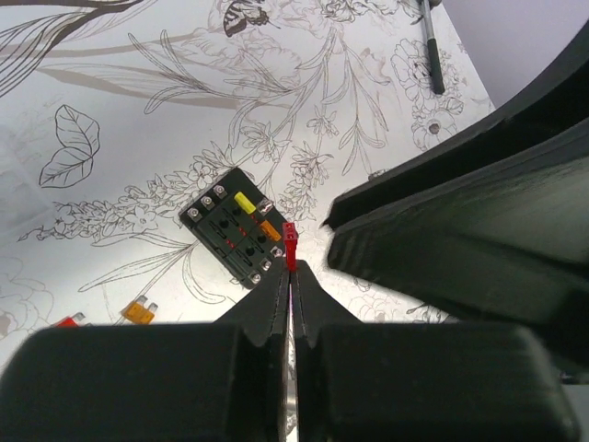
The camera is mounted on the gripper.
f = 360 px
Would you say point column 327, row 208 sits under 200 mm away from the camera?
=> no
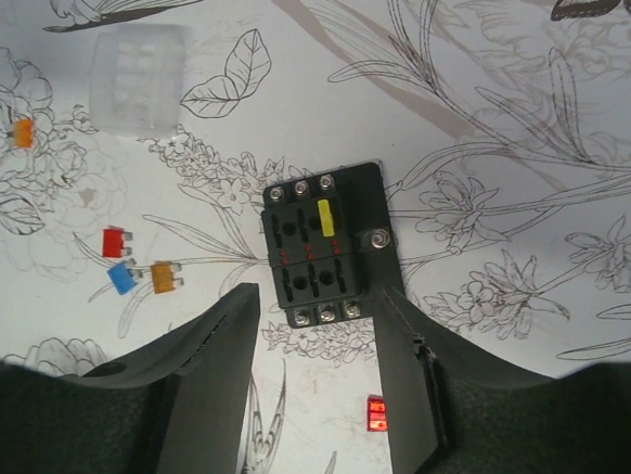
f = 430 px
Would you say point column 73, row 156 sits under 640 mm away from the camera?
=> yes
